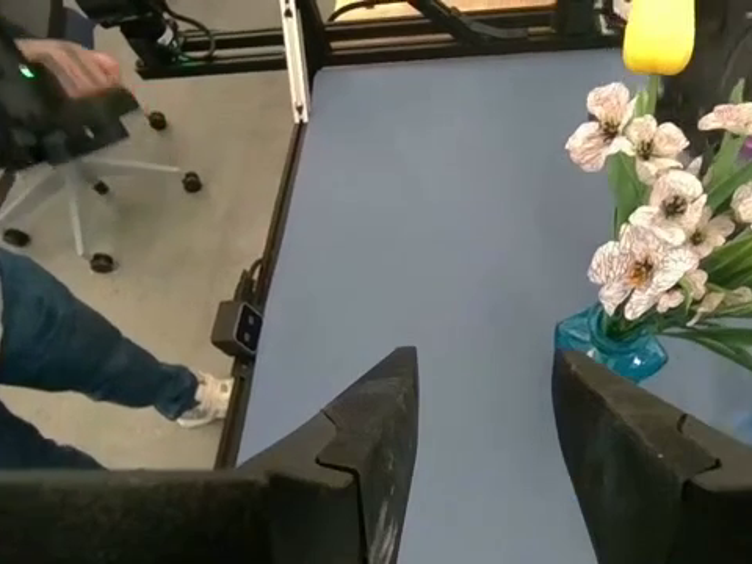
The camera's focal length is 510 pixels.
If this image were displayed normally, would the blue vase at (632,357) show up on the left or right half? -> right
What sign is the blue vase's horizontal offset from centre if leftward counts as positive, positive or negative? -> negative
